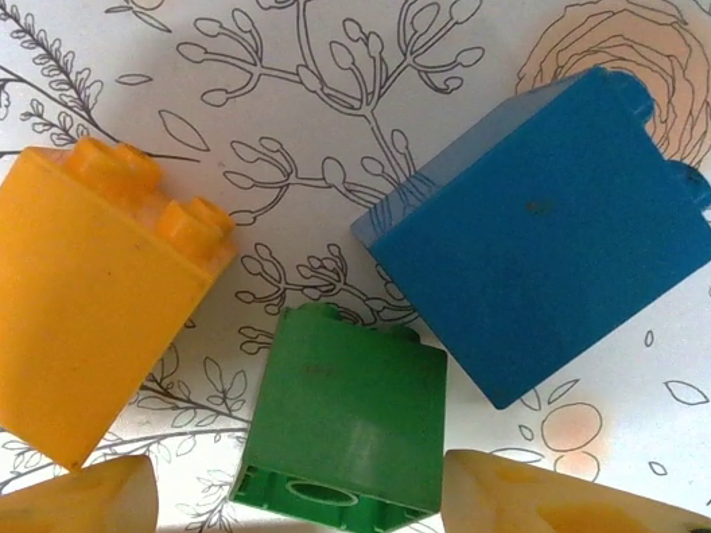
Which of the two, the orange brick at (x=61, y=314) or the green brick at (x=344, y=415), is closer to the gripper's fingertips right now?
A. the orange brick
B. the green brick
B
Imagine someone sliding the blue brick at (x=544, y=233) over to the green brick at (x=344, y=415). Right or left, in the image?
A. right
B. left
B
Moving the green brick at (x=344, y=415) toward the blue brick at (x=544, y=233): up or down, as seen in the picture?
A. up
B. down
A
